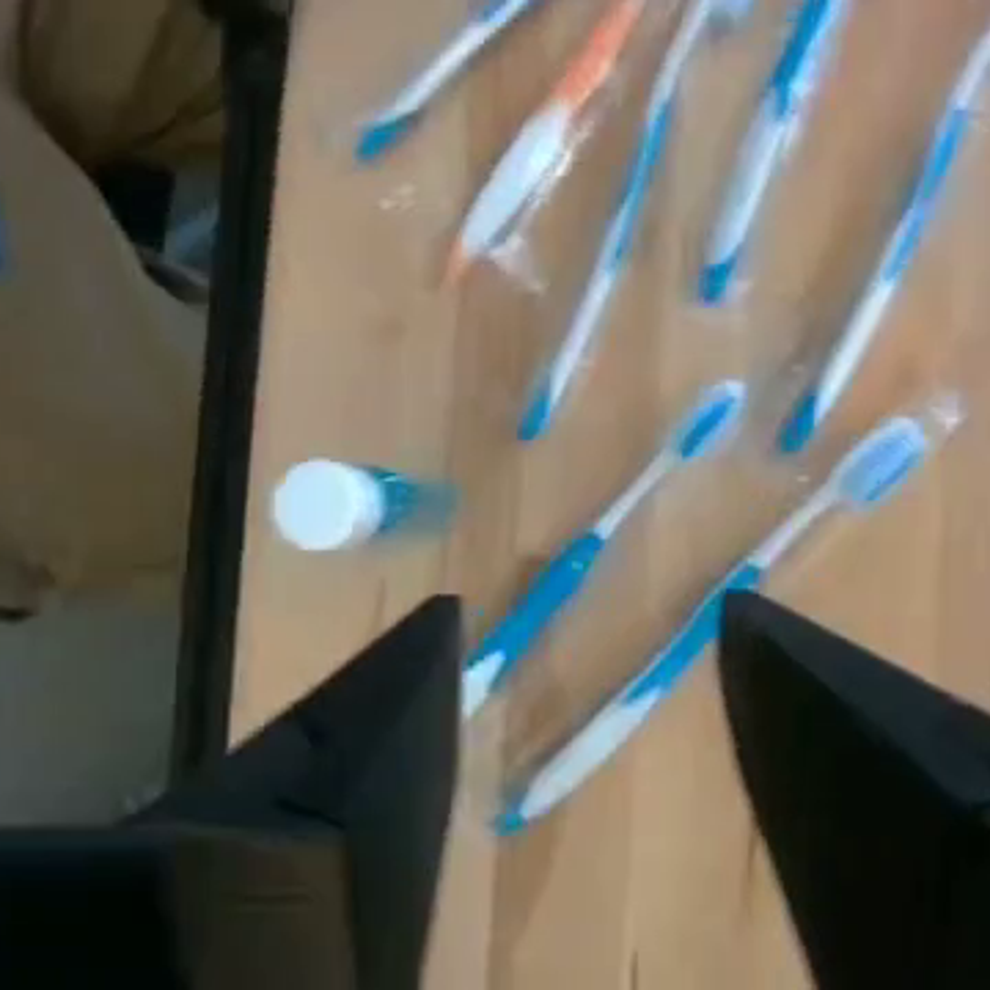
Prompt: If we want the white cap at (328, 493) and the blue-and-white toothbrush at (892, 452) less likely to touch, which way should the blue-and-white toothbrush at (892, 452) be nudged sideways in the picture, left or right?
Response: right

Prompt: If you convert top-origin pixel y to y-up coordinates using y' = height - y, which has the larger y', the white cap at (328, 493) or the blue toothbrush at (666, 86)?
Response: the blue toothbrush

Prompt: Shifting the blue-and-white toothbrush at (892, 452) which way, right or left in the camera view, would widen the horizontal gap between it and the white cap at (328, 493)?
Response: right

